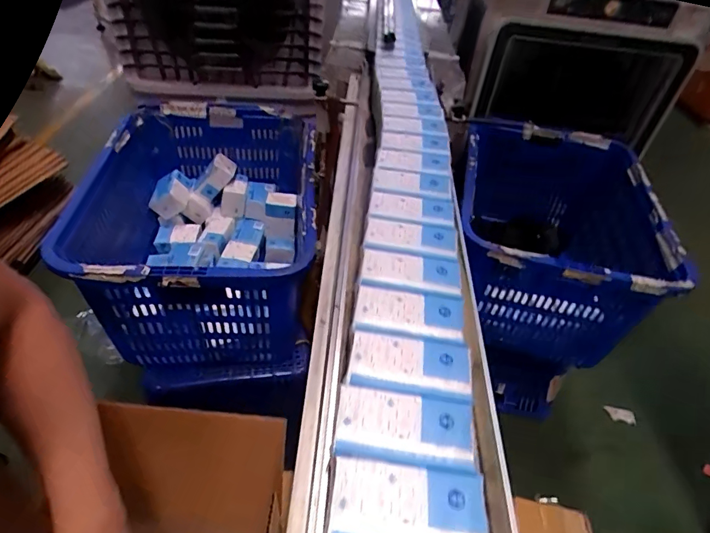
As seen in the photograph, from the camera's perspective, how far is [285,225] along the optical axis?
1.312m

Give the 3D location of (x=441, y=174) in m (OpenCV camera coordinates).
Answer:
(0.137, -0.145, 0.692)

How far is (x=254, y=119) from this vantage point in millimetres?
1329

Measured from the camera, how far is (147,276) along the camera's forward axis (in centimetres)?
78.6

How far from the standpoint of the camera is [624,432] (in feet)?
4.872

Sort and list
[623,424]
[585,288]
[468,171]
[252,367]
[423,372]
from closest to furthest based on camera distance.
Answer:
[423,372], [585,288], [252,367], [468,171], [623,424]

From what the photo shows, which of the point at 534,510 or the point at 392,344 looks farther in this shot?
the point at 534,510

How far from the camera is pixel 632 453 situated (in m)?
1.426

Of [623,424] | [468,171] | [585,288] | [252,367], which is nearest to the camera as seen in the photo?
[585,288]

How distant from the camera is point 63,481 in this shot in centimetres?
34.1

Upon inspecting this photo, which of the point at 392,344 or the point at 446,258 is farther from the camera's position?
the point at 446,258

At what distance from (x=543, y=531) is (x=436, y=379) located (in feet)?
1.753

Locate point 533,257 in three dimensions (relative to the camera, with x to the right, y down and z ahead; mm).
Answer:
(378, -19, 927)

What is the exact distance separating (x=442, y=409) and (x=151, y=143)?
123.1 centimetres

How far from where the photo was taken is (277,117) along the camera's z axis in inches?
51.81

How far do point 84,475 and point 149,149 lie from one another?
1147 millimetres

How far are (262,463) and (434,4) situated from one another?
168.4cm

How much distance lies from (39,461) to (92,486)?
4.5 centimetres

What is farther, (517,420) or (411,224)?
(517,420)

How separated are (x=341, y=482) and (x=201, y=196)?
3.864 ft

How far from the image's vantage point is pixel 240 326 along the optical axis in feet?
3.175

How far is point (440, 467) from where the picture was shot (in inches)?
13.94

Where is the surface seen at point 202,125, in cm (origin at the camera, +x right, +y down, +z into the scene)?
(-46.0, -42.7, 131.8)
